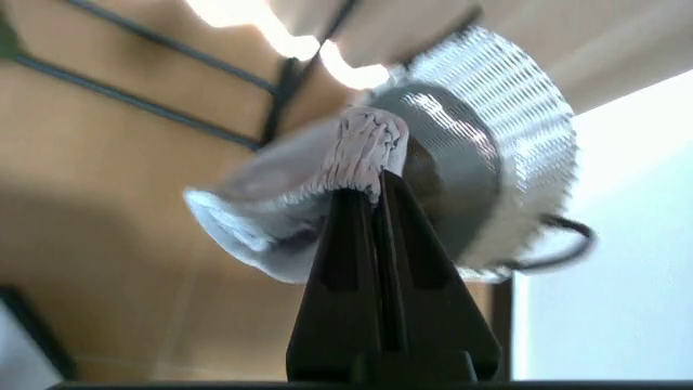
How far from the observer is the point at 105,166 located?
61.5 cm

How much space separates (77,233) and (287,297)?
15.34 inches

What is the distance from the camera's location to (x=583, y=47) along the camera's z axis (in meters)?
0.751

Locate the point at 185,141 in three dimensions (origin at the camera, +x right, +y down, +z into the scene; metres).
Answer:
(-0.310, -0.108, 0.682)

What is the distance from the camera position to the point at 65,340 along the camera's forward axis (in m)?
0.548

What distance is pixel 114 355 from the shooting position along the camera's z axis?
22.66 inches

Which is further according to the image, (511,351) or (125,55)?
(511,351)

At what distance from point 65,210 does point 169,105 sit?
25.6 centimetres

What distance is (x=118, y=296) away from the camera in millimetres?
595

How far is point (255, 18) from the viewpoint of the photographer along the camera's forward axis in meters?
0.786

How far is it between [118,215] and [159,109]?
211 millimetres

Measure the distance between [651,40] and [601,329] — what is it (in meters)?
0.616

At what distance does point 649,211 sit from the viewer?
745 mm

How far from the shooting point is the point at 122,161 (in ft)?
2.062

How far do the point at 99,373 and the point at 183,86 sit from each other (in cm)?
52.9

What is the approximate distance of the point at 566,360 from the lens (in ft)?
2.682

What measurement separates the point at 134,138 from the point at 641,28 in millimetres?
998

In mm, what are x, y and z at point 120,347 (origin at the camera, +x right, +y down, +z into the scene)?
(-375, 251, 583)

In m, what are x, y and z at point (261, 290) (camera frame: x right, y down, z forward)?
(-0.168, 0.189, 0.708)

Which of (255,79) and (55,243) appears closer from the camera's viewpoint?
(55,243)
